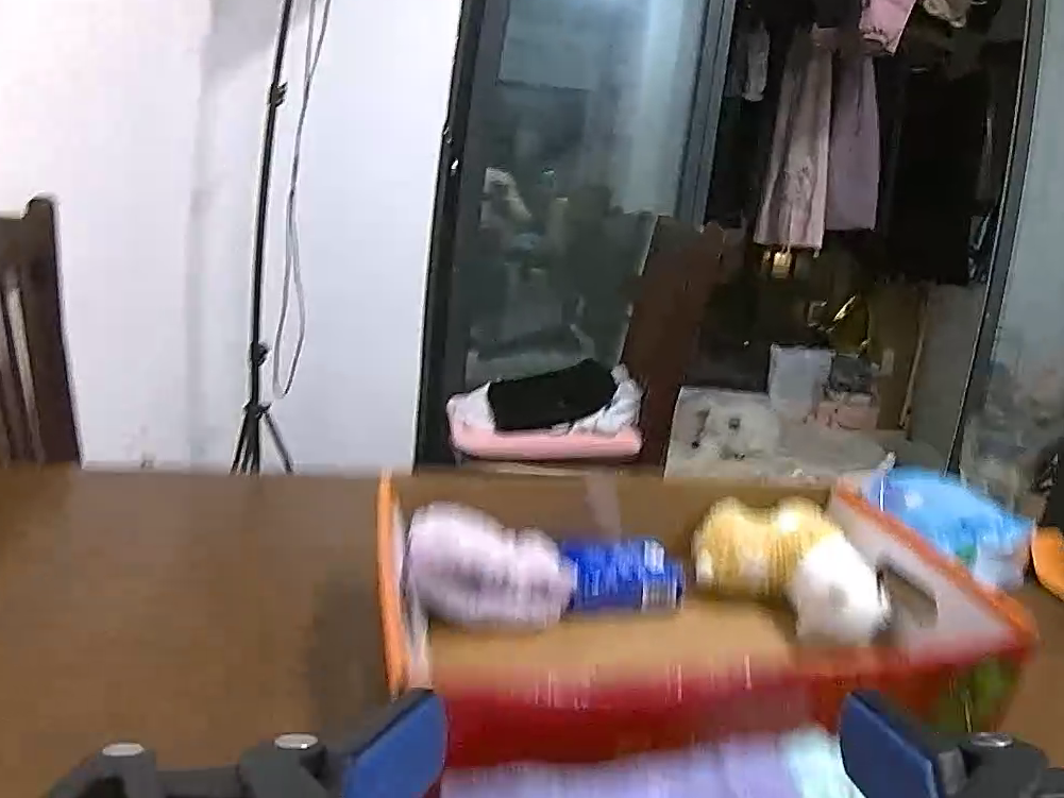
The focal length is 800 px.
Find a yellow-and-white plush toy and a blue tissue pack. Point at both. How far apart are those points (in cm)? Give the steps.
Yellow-and-white plush toy: pixel (789, 558), depth ≈ 50.4 cm
Blue tissue pack: pixel (624, 574), depth ≈ 48.2 cm
Difference in the image plane ≈ 10.5 cm
Depth difference = 50.4 - 48.2 = 2.2 cm
Straight-line distance = √(difference in the image plane² + depth difference²) = √(10.5² + 2.2²) = 10.7 cm
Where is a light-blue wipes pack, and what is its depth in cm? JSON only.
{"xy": [953, 521], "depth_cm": 57.9}
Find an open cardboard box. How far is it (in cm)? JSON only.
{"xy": [948, 616], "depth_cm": 44.8}
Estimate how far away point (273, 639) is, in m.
0.400
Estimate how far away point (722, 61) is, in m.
1.784
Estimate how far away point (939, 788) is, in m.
0.103
